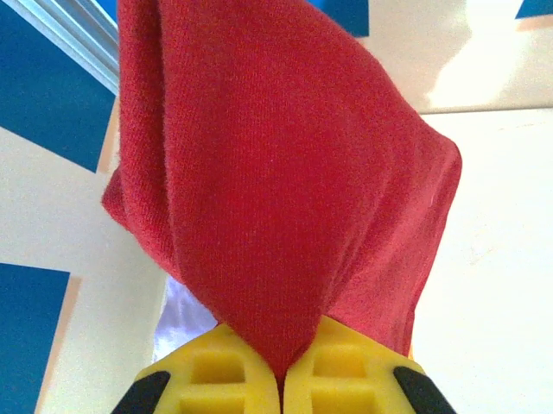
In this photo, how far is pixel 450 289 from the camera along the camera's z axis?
0.359m

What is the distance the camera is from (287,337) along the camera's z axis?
0.075 meters

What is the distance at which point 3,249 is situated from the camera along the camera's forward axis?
0.280 meters

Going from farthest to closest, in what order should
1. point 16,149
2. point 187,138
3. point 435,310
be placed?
point 435,310 > point 16,149 > point 187,138

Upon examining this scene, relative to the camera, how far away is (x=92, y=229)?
0.368 meters

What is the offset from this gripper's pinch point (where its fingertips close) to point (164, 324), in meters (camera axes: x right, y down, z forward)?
(-0.124, 0.095, 0.276)

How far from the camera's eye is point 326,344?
0.073 metres

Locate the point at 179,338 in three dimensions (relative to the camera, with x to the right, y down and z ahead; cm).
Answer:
(-10.3, 13.9, 35.7)

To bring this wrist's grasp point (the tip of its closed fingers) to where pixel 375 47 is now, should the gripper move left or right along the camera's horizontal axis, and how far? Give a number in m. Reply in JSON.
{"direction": "right", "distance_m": 0.098}

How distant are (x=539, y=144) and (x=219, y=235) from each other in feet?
1.437

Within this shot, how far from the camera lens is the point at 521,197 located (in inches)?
14.40

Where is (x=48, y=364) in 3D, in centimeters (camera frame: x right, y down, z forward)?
(-21.8, 15.1, 32.1)

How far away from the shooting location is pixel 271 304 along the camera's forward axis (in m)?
0.073

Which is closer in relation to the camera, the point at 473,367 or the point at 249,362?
the point at 249,362

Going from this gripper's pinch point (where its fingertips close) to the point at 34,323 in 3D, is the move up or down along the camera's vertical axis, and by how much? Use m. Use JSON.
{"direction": "down", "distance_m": 0.071}

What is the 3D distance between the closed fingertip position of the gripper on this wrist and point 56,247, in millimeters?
318

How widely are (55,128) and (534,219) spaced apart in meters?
0.496

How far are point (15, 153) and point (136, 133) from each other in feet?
0.976

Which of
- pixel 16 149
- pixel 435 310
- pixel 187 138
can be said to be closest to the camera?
pixel 187 138

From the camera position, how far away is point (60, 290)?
331mm

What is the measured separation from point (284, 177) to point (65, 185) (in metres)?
0.336

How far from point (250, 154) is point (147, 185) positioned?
0.022 m

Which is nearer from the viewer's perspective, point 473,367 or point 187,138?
point 187,138

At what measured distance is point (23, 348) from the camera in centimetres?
29.7

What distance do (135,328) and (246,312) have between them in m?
0.419

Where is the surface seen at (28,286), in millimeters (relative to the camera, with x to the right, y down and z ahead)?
(-222, 72, 301)

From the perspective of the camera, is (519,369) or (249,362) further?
(519,369)
